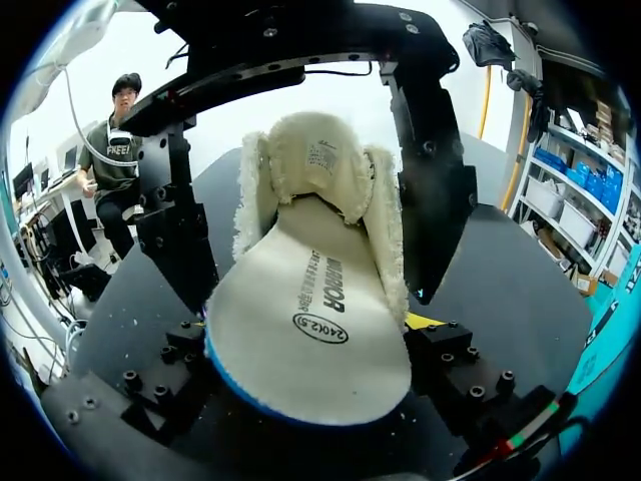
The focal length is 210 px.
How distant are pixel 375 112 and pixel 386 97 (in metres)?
0.15

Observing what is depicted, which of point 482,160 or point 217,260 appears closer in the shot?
point 217,260

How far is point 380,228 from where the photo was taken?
0.314 ft

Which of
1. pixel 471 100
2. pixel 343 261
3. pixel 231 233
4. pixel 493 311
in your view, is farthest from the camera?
pixel 471 100

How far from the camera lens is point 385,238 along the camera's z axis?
9.2cm

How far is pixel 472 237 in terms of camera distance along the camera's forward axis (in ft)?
0.80

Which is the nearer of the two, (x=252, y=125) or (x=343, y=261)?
(x=343, y=261)

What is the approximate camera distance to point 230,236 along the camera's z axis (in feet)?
0.65

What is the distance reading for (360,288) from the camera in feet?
0.28

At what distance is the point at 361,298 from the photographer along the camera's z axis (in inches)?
3.22

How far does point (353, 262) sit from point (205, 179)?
353 millimetres

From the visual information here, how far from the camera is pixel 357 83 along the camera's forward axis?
1.15 metres

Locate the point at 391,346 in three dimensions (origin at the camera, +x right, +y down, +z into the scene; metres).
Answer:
(0.025, 0.038, 0.065)

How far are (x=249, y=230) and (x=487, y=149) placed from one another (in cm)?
46.6

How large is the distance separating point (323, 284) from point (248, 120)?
144.1cm

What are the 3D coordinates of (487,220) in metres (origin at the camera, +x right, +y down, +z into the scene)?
(0.313, -0.033, 0.307)

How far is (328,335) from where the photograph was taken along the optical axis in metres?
0.06
